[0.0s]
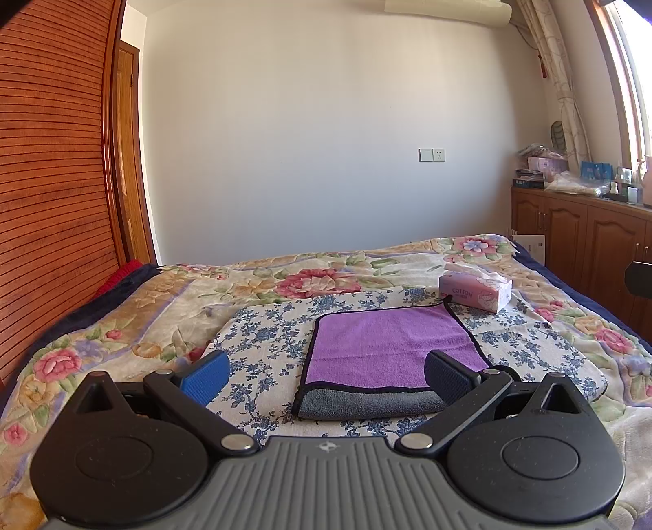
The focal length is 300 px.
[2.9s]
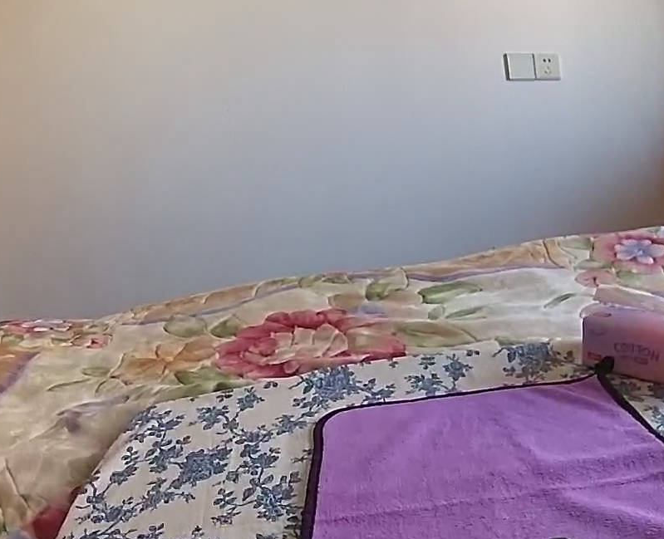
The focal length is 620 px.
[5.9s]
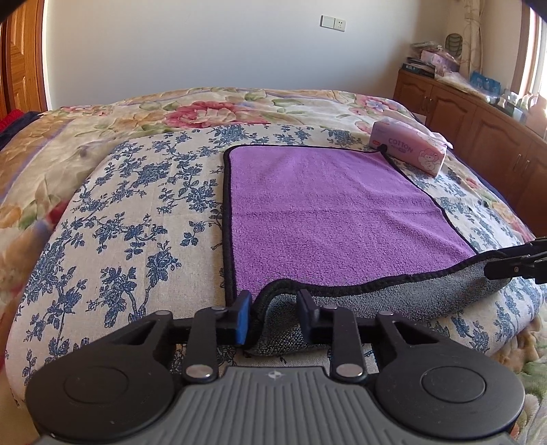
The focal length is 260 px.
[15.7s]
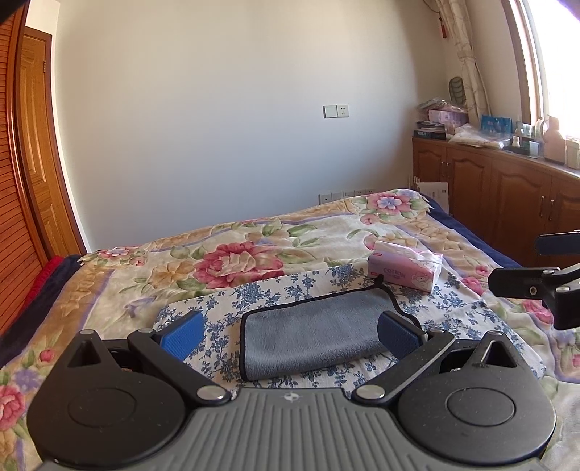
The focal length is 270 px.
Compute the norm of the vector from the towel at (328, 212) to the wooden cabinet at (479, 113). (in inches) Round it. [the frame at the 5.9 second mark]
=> Approximately 54 inches
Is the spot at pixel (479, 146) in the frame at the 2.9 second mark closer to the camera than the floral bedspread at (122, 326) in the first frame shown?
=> Nope
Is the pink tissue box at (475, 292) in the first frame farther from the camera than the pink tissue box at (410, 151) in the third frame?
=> Yep
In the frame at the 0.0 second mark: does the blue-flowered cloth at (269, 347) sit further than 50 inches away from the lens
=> Nope
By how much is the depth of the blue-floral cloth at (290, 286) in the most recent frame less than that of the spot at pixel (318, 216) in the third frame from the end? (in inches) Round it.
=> 49 inches
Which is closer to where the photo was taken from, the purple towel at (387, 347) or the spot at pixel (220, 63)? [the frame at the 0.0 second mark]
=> The purple towel at (387, 347)
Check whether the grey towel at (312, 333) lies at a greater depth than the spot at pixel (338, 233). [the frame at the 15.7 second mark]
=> Nope
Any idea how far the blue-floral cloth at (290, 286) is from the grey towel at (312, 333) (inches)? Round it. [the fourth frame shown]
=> Approximately 7 inches
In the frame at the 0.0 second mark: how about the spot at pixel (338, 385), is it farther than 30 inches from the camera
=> Nope
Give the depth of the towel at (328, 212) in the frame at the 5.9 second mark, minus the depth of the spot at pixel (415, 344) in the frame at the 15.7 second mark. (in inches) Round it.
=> 7 inches
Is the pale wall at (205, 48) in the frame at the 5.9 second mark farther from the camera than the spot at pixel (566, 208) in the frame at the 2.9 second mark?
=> Nope
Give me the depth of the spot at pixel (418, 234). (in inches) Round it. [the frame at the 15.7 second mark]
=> Approximately 32 inches
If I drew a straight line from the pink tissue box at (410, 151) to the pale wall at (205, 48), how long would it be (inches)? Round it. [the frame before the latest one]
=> Approximately 56 inches
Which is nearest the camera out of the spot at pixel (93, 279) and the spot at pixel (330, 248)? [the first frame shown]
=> The spot at pixel (93, 279)
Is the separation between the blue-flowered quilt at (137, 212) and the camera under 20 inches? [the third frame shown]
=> Yep
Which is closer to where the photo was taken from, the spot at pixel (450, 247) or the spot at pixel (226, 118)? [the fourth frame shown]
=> The spot at pixel (450, 247)
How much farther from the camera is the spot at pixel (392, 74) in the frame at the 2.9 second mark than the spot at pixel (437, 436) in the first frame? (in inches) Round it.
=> 67 inches
